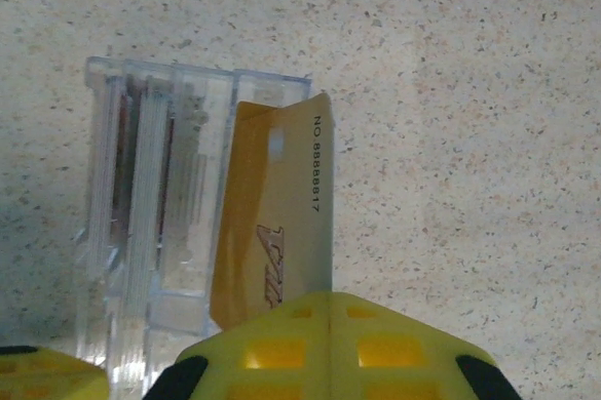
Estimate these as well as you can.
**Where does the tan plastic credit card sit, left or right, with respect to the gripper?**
Left

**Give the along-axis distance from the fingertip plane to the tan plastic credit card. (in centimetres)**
About 2.9 centimetres

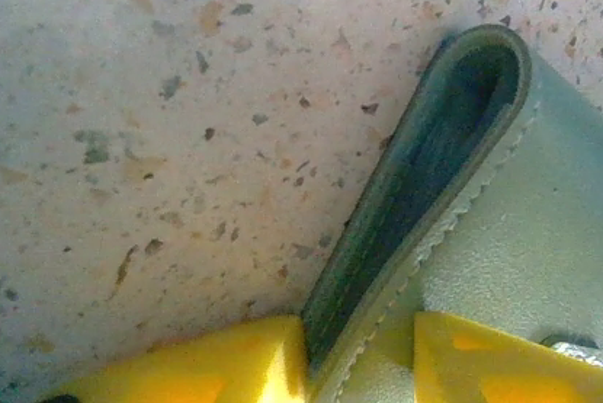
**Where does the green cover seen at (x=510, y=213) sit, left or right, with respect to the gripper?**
Right

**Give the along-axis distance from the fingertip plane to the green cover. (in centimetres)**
About 0.5 centimetres

